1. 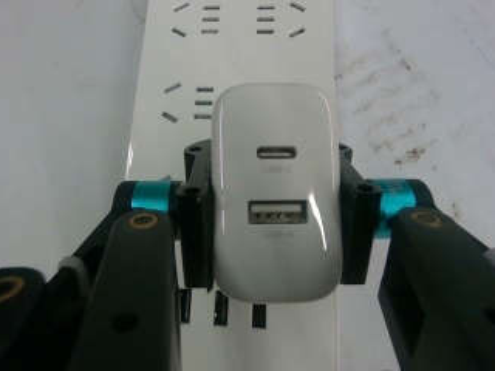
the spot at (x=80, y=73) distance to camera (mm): 184
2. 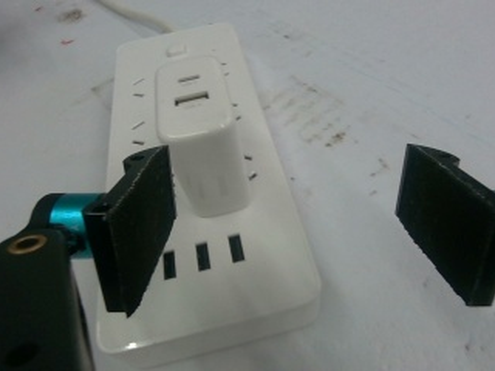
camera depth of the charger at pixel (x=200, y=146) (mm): 119
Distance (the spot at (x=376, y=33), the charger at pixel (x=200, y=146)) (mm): 226
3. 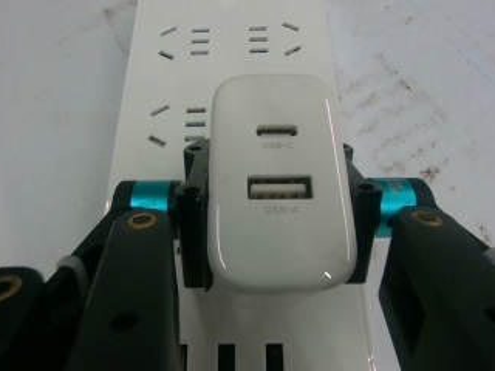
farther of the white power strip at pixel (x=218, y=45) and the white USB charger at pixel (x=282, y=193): white power strip
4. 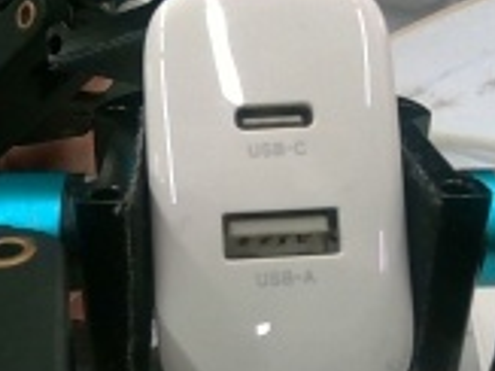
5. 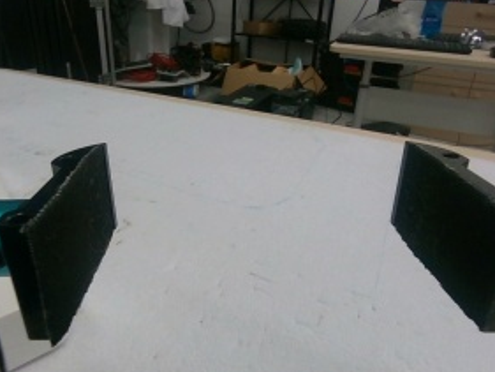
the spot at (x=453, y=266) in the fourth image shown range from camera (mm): 90
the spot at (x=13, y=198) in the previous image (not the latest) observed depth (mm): 88
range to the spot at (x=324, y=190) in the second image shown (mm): 186
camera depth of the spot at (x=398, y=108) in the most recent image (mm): 1826
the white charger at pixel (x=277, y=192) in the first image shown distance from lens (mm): 91
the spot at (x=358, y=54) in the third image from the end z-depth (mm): 179
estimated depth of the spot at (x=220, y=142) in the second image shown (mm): 119
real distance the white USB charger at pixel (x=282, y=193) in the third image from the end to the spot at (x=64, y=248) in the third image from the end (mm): 105
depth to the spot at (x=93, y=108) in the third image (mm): 169
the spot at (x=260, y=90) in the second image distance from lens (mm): 245
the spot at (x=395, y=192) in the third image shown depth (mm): 91
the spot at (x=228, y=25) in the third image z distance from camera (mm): 149
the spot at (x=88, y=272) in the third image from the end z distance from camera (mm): 73
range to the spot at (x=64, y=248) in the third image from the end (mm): 141
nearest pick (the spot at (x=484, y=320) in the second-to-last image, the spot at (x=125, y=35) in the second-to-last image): spot at (x=125, y=35) in the second-to-last image
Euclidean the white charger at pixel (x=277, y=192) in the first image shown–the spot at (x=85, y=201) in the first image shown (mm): 117
